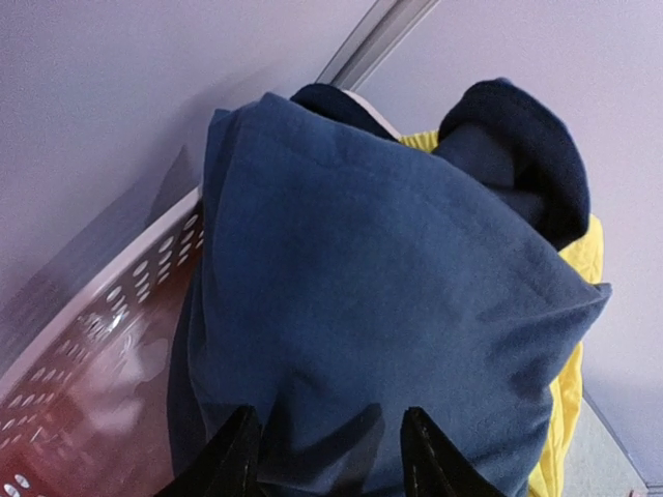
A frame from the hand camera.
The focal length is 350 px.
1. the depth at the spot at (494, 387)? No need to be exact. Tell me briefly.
It's about 10cm away.
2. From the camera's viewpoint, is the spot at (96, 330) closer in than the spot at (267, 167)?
No.
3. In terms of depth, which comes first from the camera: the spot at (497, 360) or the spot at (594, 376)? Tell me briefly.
I'd say the spot at (497, 360).
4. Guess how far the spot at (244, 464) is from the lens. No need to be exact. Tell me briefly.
Depth: 8cm.
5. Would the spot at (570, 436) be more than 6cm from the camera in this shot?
Yes.
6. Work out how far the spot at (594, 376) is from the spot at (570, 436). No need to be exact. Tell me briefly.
Looks like 36cm.
